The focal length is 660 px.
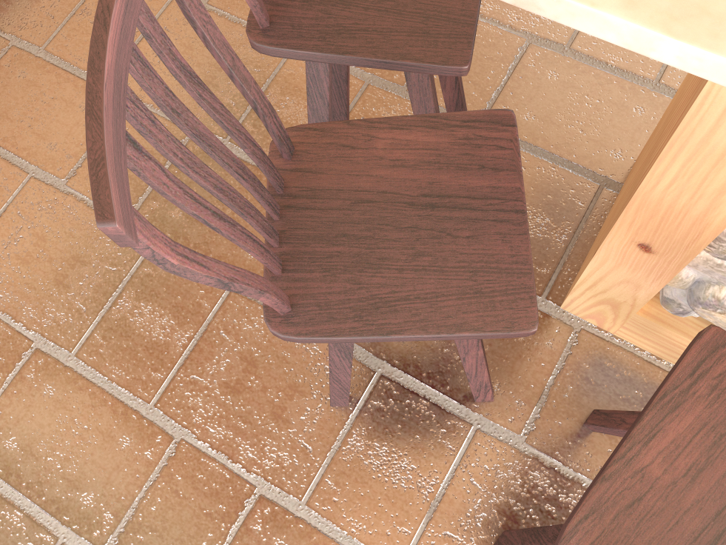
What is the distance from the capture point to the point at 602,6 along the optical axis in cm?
68

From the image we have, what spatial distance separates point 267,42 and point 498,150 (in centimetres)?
47

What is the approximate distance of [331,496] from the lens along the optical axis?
5.72 ft

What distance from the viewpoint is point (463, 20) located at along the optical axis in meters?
1.18

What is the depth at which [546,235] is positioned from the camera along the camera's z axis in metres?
1.93

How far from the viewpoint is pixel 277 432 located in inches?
71.4

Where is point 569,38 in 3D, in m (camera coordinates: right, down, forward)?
(0.68, -0.77, 2.16)

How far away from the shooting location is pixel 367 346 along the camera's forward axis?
1872 millimetres

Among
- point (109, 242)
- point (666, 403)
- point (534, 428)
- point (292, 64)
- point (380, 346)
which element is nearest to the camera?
point (666, 403)

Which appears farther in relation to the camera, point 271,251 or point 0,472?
point 0,472

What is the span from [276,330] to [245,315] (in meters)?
0.95

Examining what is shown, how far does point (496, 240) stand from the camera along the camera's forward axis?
1034mm

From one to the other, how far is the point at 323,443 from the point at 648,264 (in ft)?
3.12

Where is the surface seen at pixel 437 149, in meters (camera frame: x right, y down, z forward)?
(0.12, -0.20, 1.10)

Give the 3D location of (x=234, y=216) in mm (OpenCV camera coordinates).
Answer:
(-403, -175, 2054)

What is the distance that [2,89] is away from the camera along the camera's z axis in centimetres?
231

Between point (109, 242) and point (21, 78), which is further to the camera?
point (21, 78)

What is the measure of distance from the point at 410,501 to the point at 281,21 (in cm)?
121

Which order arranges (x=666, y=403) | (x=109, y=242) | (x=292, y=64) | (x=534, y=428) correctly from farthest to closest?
1. (x=292, y=64)
2. (x=109, y=242)
3. (x=534, y=428)
4. (x=666, y=403)

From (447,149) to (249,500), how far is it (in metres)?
1.14

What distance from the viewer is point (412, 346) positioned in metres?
1.86

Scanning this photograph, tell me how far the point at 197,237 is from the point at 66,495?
2.69ft

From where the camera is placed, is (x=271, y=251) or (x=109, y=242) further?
(x=109, y=242)
